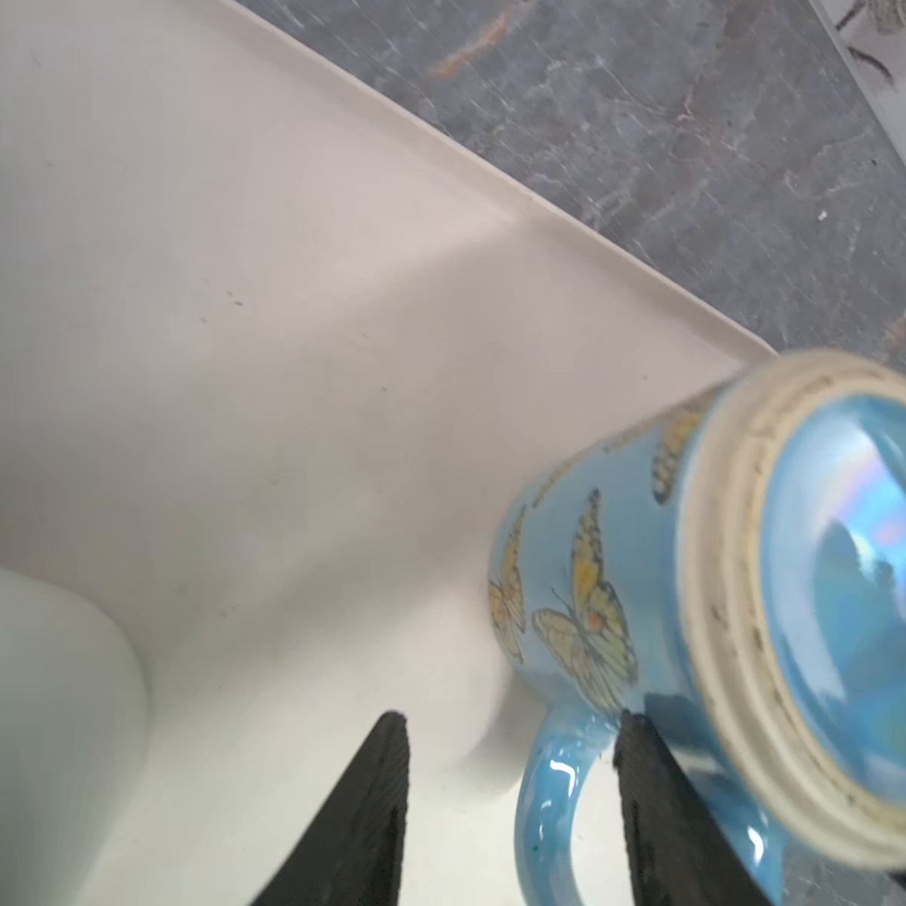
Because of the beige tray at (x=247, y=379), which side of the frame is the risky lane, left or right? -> Left.
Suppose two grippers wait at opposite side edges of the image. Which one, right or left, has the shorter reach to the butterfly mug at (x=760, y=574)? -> Right.
